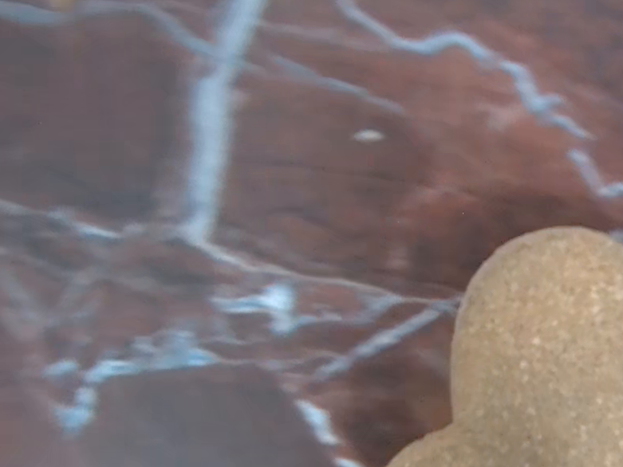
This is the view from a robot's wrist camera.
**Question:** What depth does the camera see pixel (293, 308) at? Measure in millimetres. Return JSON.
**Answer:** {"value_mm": 94}

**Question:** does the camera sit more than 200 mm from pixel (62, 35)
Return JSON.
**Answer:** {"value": false}

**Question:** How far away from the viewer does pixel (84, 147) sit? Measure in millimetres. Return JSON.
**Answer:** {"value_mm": 101}

